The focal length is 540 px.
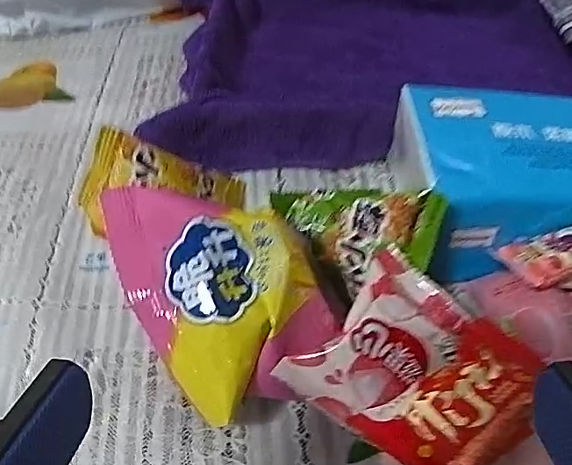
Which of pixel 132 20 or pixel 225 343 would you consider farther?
pixel 132 20

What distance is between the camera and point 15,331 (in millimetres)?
236

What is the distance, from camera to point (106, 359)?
0.231 m

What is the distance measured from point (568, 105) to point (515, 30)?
7.96 inches

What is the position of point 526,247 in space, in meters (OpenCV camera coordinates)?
(0.110, 0.008, 0.229)

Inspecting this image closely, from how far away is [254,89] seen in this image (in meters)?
0.356

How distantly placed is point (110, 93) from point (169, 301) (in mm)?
223

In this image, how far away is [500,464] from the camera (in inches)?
6.84

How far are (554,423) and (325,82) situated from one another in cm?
30.6

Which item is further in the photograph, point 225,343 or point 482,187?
point 482,187

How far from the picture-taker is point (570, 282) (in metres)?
0.217

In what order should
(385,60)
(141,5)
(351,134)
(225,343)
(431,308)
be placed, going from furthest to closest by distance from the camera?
(141,5)
(385,60)
(351,134)
(431,308)
(225,343)

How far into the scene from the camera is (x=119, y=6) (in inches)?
16.71

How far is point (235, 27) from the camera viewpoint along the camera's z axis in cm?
38.6

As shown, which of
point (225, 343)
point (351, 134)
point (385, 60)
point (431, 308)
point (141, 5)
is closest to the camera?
point (225, 343)

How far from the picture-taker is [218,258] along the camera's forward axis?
0.651 feet

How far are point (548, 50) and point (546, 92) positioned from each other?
7.1 centimetres

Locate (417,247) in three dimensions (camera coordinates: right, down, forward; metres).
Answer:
(0.055, 0.007, 0.220)

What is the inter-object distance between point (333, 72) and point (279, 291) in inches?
9.00

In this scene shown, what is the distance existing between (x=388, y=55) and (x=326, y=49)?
47mm

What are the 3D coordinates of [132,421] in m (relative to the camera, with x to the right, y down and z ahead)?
(-0.065, 0.079, 0.211)

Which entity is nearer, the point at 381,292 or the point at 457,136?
the point at 381,292

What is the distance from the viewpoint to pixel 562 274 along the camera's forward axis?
213 millimetres
